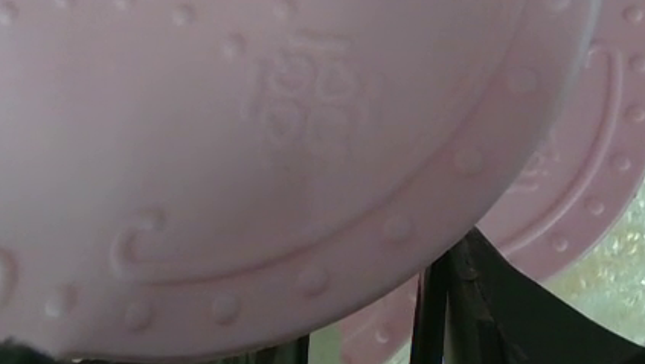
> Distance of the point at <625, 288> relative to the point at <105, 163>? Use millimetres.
155 millimetres
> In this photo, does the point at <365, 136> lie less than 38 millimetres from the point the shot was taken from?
no
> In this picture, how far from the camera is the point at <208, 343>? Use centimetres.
7.4 centimetres
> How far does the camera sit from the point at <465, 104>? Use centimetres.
6.6 centimetres
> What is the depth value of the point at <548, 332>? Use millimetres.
75 millimetres
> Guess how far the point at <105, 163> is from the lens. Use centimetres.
7.3 centimetres
